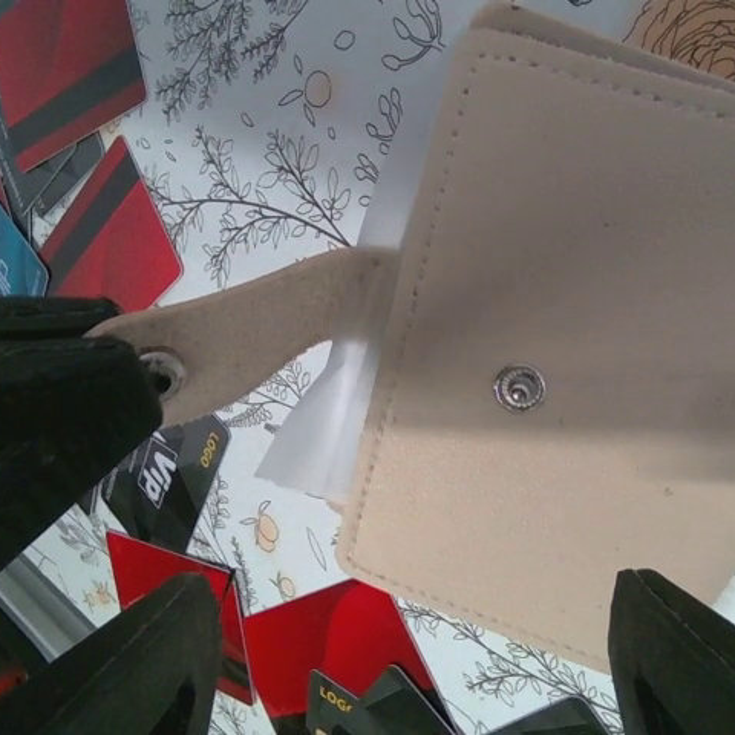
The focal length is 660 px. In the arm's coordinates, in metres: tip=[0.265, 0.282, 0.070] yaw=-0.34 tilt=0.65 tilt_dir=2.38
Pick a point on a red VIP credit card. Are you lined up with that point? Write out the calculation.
Red VIP credit card: at (60, 42)
Where the gripper would land if it went straight down: (528, 526)
Error right in the picture ≈ -0.191 m
Error up in the picture ≈ 0.124 m
Picture right, in the arm's axes = (cos(yaw), sin(yaw)) = (cos(-0.34), sin(-0.34)) = (0.943, -0.333)
Picture up, in the arm's axes = (-sin(yaw), cos(yaw)) = (0.333, 0.943)
Move = error right × picture right + error up × picture up = -0.191 × (0.943, -0.333) + 0.124 × (0.333, 0.943) = (-0.139, 0.181) m
Target = tip + move = (0.265, 0.282) + (-0.139, 0.181) = (0.126, 0.463) m
Distance to move = √((-0.139)² + 0.181²) = 0.228 m
Lined up (within 0.02 m)? 0.228 ≥ 0.02, so no
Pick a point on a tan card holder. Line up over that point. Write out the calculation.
Tan card holder: at (669, 233)
Where the gripper would land if it went straight down: (528, 526)
Error right in the picture ≈ 0.022 m
Error up in the picture ≈ 0.052 m
Picture right, in the arm's axes = (cos(yaw), sin(yaw)) = (cos(-0.34), sin(-0.34)) = (0.943, -0.333)
Picture up, in the arm's axes = (-sin(yaw), cos(yaw)) = (0.333, 0.943)
Move = error right × picture right + error up × picture up = 0.022 × (0.943, -0.333) + 0.052 × (0.333, 0.943) = (0.038, 0.042) m
Target = tip + move = (0.265, 0.282) + (0.038, 0.042) = (0.303, 0.324) m
Distance to move = √(0.038² + 0.042²) = 0.057 m
Lined up already (within 0.02 m)? 0.057 ≥ 0.02, so no
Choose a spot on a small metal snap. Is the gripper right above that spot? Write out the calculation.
Small metal snap: at (521, 383)
Where the gripper would land if it went straight down: (528, 526)
Error right in the picture ≈ 0.000 m
Error up in the picture ≈ 0.028 m
Picture right, in the arm's axes = (cos(yaw), sin(yaw)) = (cos(-0.34), sin(-0.34)) = (0.943, -0.333)
Picture up, in the arm's axes = (-sin(yaw), cos(yaw)) = (0.333, 0.943)
Move = error right × picture right + error up × picture up = 0.000 × (0.943, -0.333) + 0.028 × (0.333, 0.943) = (0.009, 0.026) m
Target = tip + move = (0.265, 0.282) + (0.009, 0.026) = (0.274, 0.308) m
Distance to move = √(0.009² + 0.026²) = 0.028 m
Lined up (within 0.02 m)? 0.028 ≥ 0.02, so no
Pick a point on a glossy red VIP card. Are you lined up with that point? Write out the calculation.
Glossy red VIP card: at (111, 259)
Where the gripper would land if it went straight down: (528, 526)
Error right in the picture ≈ -0.178 m
Error up in the picture ≈ 0.050 m
Picture right, in the arm's axes = (cos(yaw), sin(yaw)) = (cos(-0.34), sin(-0.34)) = (0.943, -0.333)
Picture up, in the arm's axes = (-sin(yaw), cos(yaw)) = (0.333, 0.943)
Move = error right × picture right + error up × picture up = -0.178 × (0.943, -0.333) + 0.050 × (0.333, 0.943) = (-0.151, 0.106) m
Target = tip + move = (0.265, 0.282) + (-0.151, 0.106) = (0.114, 0.388) m
Distance to move = √((-0.151)² + 0.106²) = 0.184 m
Lined up (within 0.02 m)? 0.184 ≥ 0.02, so no
